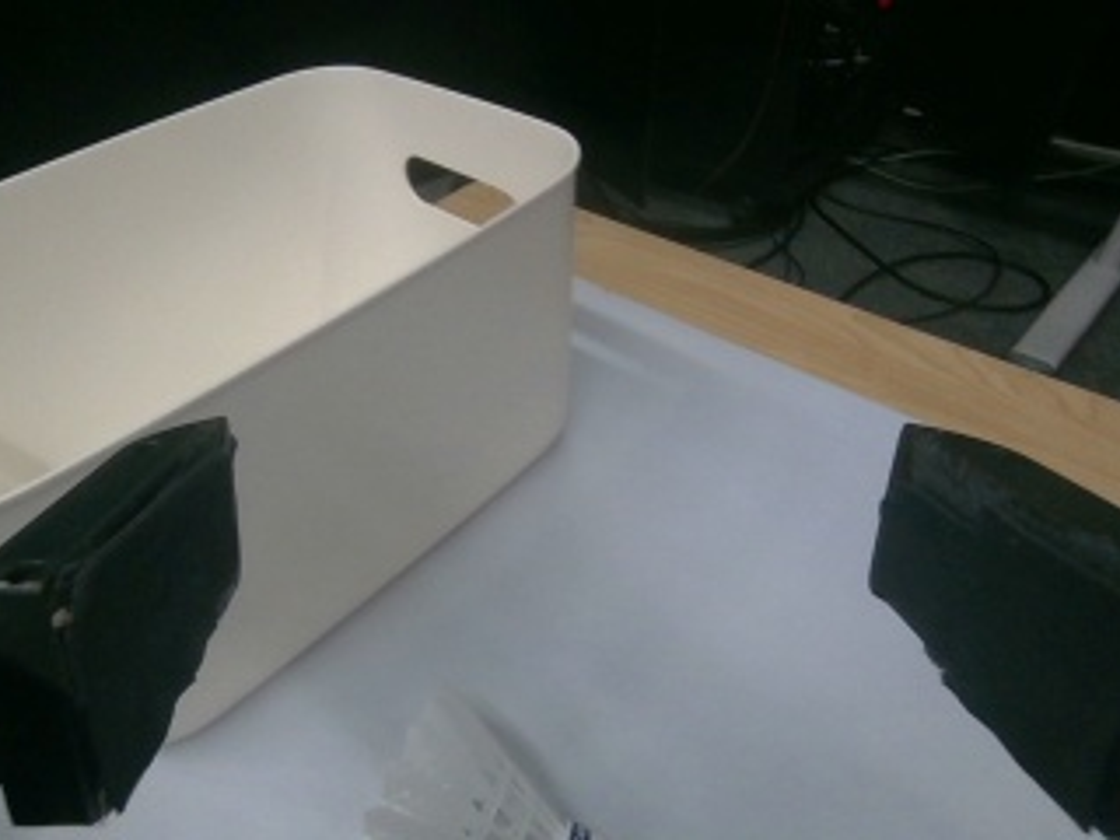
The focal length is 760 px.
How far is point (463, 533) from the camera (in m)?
0.341
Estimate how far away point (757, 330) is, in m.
0.456
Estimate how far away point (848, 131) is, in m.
1.717
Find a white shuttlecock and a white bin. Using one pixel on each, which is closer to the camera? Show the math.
White shuttlecock: pixel (460, 796), depth ~ 21.8 cm
White bin: pixel (208, 271), depth ~ 38.4 cm
Depths: 21.8 < 38.4
Closer to the camera: white shuttlecock
